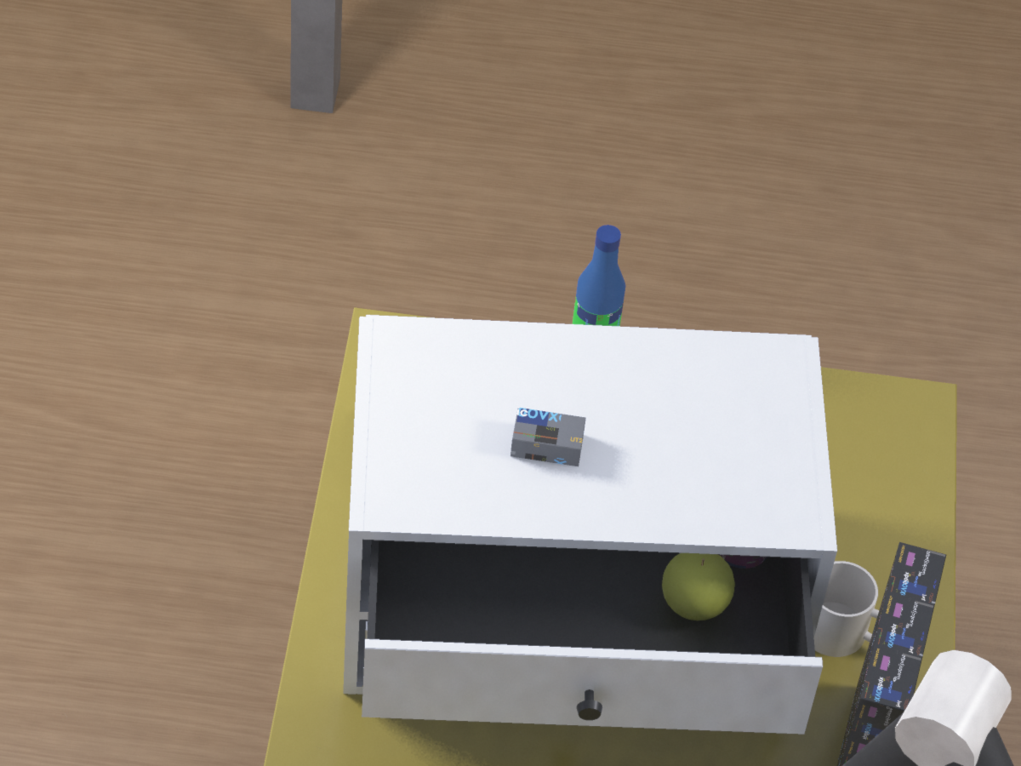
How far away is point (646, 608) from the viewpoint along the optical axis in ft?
10.038

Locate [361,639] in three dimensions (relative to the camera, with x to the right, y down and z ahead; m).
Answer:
(-0.174, 0.299, 3.191)

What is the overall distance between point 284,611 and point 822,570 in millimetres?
1222

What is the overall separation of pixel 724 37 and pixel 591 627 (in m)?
2.018

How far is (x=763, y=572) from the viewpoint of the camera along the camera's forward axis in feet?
10.177

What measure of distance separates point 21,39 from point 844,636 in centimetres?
213.6

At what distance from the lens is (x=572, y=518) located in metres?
2.948

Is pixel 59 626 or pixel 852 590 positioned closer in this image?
pixel 852 590

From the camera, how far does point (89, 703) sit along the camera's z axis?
152.14 inches

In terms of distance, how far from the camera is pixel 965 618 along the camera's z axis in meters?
4.060

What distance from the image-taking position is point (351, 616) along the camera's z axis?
9.976 feet

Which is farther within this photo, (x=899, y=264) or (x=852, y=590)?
(x=899, y=264)

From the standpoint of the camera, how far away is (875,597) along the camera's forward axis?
319.4 centimetres

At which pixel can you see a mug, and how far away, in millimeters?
[846, 610], 3277 millimeters

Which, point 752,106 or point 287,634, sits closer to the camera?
point 287,634

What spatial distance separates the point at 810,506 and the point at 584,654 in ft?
1.033

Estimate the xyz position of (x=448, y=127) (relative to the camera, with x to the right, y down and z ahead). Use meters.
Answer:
(-0.105, -0.433, 4.642)

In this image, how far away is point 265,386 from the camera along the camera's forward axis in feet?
13.954
